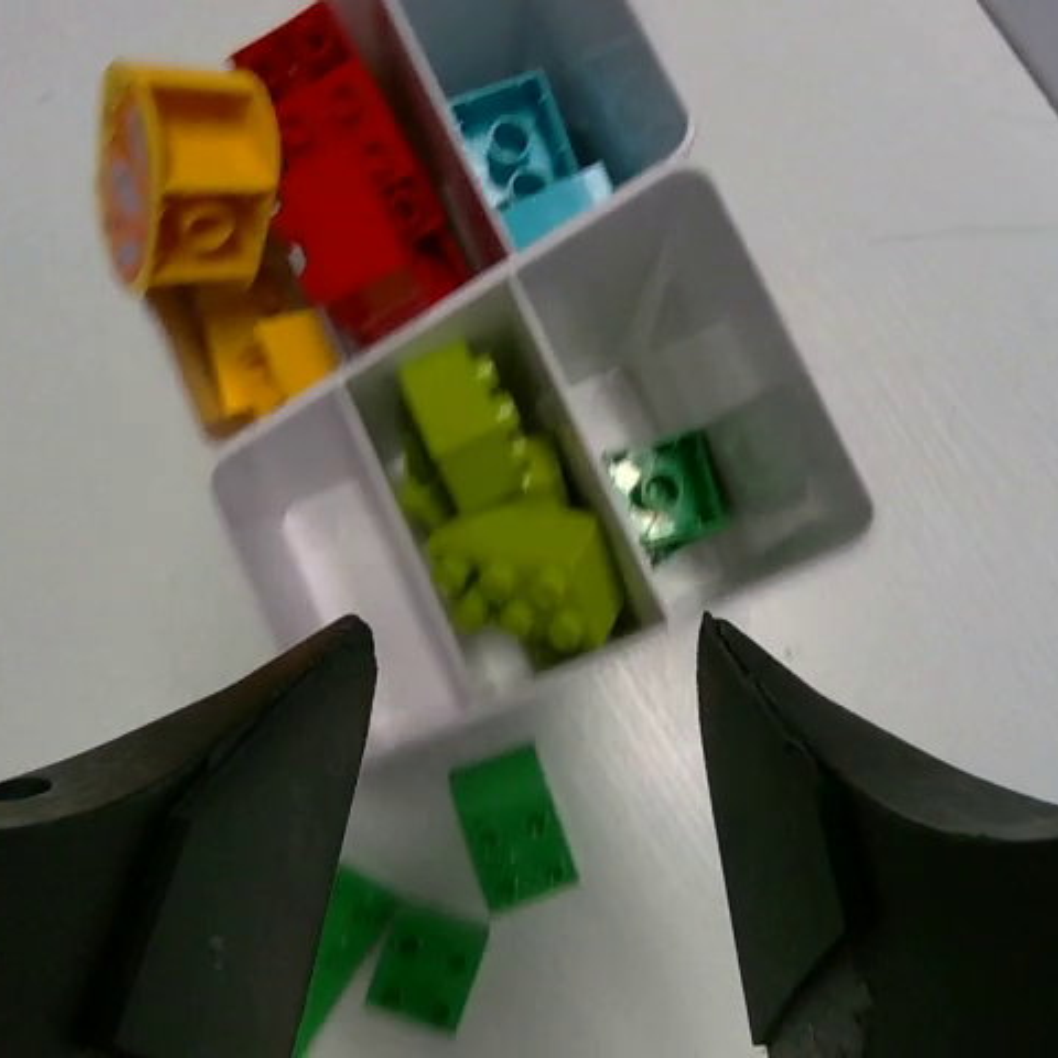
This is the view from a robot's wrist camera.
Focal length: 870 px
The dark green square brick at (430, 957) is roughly 1.2 inches across.
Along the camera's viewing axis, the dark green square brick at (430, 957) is 10.8 inches out.
